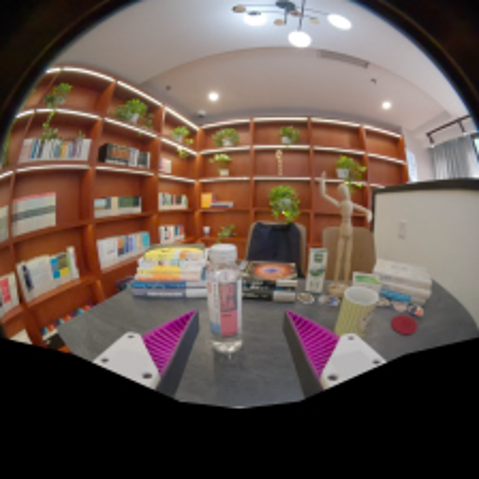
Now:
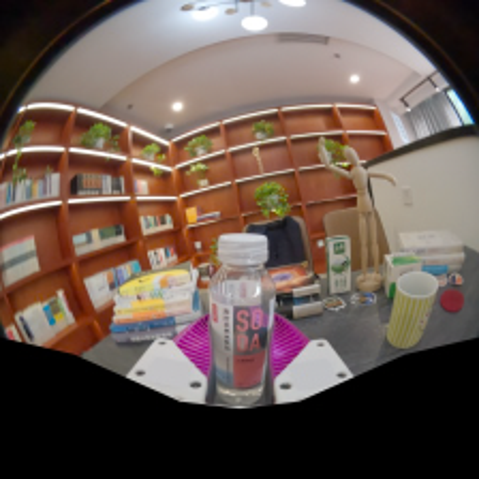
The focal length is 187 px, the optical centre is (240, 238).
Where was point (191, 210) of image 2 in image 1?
[207, 196]
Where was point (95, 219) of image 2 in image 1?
[116, 187]
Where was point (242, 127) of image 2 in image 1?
[271, 128]
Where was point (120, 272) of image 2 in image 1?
[131, 240]
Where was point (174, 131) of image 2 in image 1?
[205, 118]
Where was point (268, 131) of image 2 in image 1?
[294, 137]
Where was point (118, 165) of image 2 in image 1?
[147, 141]
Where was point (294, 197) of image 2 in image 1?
[304, 204]
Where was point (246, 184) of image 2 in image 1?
[264, 183]
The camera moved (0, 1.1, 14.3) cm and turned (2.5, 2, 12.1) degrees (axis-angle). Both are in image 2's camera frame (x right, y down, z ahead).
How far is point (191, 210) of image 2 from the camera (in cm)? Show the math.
Same point in image 1: (207, 196)
Lens distortion: small
With the camera's turn undone = (207, 196) rotated by (-2.5, -2, -12.1) degrees = (193, 213)
Shift in y = 213 - 210 = 3 px, too small to triangulate
Depth: about 253.0 cm
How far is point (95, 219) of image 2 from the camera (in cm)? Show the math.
Same point in image 1: (116, 187)
Lens distortion: too large to triangulate
Depth: about 140.7 cm
